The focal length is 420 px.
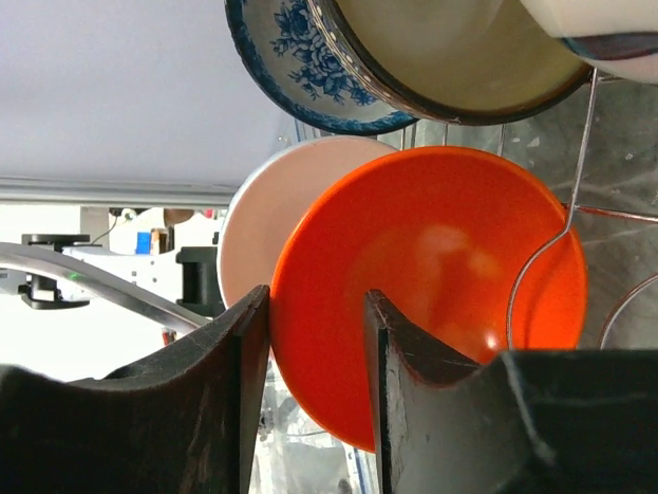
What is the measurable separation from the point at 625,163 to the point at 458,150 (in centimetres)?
8.6

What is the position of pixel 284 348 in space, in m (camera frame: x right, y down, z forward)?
(-0.015, 0.034, 0.141)

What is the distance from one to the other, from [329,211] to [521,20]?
10.4 cm

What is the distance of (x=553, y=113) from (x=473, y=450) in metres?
0.199

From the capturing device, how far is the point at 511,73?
0.140m

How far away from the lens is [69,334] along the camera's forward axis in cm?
259.4

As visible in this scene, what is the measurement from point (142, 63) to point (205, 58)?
79mm

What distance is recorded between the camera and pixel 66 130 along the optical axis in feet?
1.942

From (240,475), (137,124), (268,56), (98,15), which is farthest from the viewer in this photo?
(137,124)

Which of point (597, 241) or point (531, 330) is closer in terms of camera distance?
point (531, 330)

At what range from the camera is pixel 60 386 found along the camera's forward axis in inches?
1.58

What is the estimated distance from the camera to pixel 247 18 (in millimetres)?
194

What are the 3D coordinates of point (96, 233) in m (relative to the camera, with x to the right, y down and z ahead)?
(-0.491, -0.029, 0.877)

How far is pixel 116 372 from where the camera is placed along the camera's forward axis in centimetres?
7.7

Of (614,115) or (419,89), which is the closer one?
(419,89)

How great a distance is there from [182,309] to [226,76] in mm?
403

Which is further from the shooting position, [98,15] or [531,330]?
[98,15]

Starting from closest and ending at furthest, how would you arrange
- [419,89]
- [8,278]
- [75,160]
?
[419,89]
[8,278]
[75,160]

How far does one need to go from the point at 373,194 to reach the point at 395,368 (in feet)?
0.228

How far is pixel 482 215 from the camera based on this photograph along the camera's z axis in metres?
0.143

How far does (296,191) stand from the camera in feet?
0.633

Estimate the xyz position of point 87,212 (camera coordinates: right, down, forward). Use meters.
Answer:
(-0.507, -0.073, 0.869)

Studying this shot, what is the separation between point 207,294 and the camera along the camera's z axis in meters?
0.399
